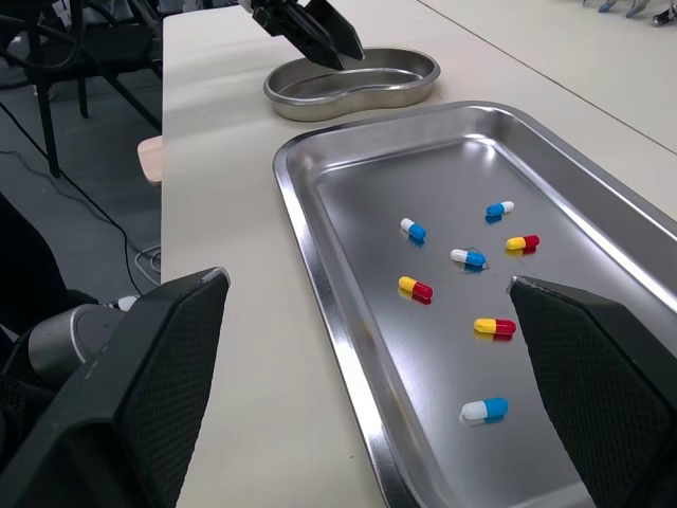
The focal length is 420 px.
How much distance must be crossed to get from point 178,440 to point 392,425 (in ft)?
0.42

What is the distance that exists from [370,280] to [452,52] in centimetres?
37.5

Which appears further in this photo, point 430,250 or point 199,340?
point 430,250

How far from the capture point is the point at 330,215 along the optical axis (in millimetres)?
291

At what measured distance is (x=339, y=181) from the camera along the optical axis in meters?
0.32

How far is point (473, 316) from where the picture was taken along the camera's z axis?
223 mm

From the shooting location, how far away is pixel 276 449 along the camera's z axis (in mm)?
184

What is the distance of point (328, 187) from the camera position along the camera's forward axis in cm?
31.3

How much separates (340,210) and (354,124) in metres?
0.08

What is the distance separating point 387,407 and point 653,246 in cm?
17.9

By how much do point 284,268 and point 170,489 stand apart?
0.20 metres

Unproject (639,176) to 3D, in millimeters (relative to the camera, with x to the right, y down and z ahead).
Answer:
(220, -58, 299)

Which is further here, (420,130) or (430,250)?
(420,130)

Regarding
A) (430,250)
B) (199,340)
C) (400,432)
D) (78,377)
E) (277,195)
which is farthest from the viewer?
(277,195)

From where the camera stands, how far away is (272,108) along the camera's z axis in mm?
418

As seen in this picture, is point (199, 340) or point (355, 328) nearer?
point (199, 340)

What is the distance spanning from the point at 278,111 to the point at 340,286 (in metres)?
0.23

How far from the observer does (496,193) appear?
0.29m

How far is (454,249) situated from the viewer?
25.2 centimetres

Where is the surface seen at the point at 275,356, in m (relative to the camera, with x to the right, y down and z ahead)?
(-0.034, 0.053, 0.217)

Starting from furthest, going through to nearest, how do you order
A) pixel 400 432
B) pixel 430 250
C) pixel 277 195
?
pixel 277 195 > pixel 430 250 > pixel 400 432

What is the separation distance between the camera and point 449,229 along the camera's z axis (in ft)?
0.89

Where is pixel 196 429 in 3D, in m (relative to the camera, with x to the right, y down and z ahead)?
(-0.027, 0.033, 0.078)
